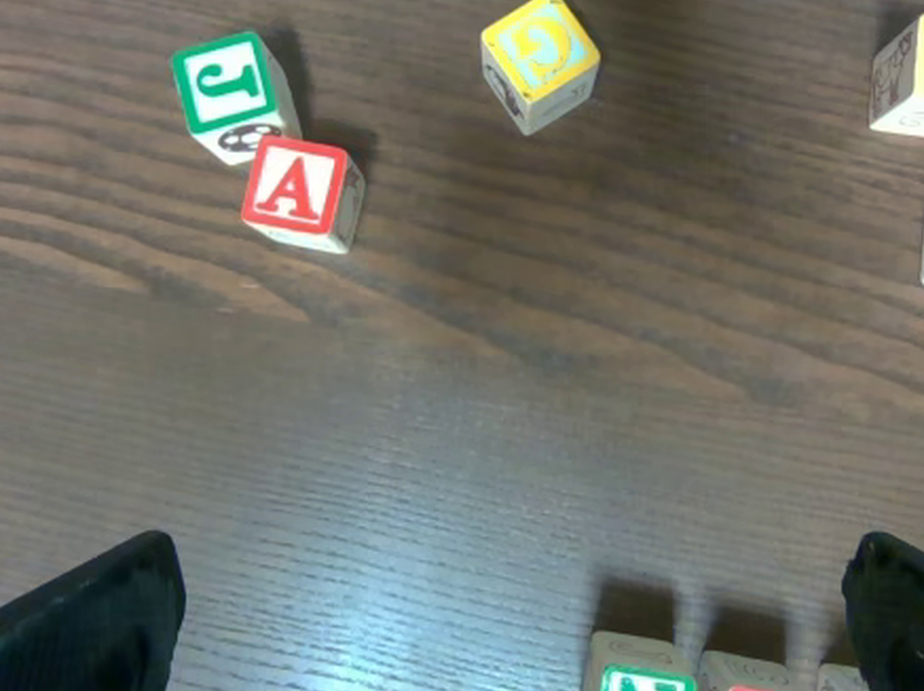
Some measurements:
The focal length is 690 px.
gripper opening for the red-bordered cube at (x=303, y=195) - 3.6 centimetres
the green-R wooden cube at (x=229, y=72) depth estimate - 22.6 centimetres
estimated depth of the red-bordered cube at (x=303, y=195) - 22.2 centimetres
